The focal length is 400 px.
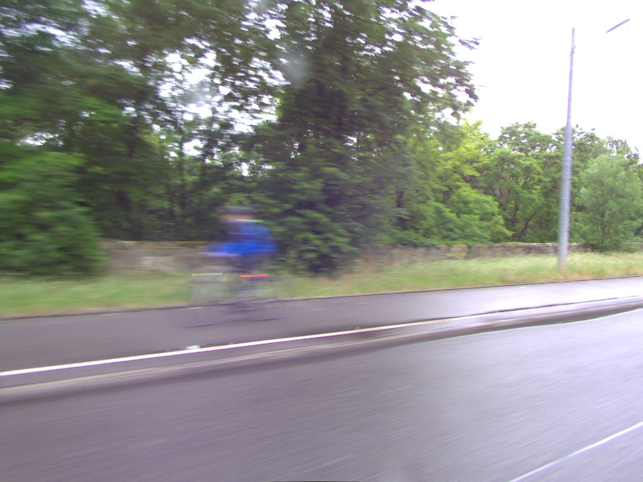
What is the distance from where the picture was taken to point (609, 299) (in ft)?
32.6

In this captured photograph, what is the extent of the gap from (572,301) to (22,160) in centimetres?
1340

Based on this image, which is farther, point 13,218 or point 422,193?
point 422,193

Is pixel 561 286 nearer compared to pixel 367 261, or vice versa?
pixel 561 286

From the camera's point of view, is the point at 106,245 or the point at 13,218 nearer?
the point at 13,218

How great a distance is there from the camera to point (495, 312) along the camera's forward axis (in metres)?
7.93

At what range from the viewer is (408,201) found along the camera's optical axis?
22.2m

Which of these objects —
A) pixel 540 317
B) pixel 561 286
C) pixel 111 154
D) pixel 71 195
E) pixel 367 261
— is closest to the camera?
pixel 540 317

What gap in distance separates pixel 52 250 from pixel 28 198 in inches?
50.9

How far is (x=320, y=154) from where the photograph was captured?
12.4m

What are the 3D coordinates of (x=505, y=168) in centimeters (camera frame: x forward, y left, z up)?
(3092, -1431, 543)

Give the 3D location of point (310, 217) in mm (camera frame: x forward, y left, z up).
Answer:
(11426, 308, 657)

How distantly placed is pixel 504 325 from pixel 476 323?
2.18ft

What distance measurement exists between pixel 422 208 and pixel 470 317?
50.6 feet

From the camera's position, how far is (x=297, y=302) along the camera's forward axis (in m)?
7.19

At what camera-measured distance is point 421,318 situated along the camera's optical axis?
276 inches

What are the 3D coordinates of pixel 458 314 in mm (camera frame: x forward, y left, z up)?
(7545, -2620, -1339)

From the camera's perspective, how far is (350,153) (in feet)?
36.6

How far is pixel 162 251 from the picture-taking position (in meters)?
11.8

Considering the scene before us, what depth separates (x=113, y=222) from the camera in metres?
12.8

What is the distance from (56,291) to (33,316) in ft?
5.11

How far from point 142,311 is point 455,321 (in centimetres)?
544

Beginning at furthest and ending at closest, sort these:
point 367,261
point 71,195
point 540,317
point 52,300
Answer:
1. point 367,261
2. point 71,195
3. point 540,317
4. point 52,300
